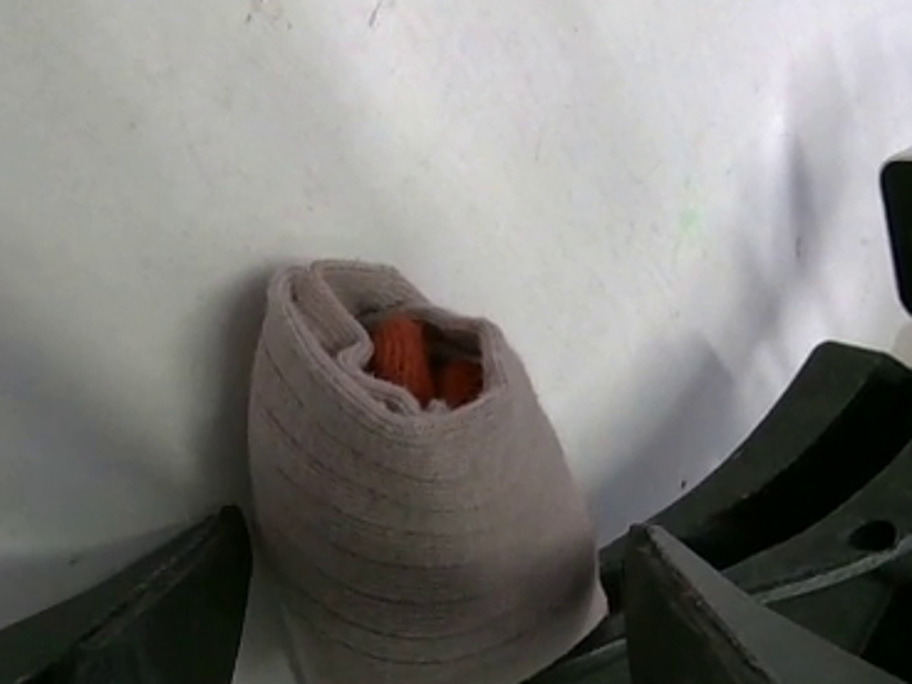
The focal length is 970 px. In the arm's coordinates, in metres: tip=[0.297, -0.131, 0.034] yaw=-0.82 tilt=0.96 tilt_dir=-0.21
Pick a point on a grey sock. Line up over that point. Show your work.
Grey sock: at (427, 536)
Where the gripper would land: (318, 489)
Error right in the image ≈ -0.012 m (as if seen from straight overhead; perspective puts the point's pixel right of the landing spot)
Error up in the image ≈ 0.008 m (as if seen from straight overhead; perspective puts the point's pixel below the landing spot)
Image right, in the arm's axes = (cos(yaw), sin(yaw)) = (cos(-0.82), sin(-0.82)) = (0.682, -0.731)
Image up, in the arm's axes = (-sin(yaw), cos(yaw)) = (0.731, 0.682)
Move = error right × image right + error up × image up = -0.012 × (0.682, -0.731) + 0.008 × (0.731, 0.682) = (-0.002, 0.014) m
Target = tip + move = (0.297, -0.131) + (-0.002, 0.014) = (0.295, -0.117) m
Length of the move = √((-0.002)² + 0.014²) = 0.014 m
Lined up before the move (within 0.02 m)? 0.014 < 0.02, so yes
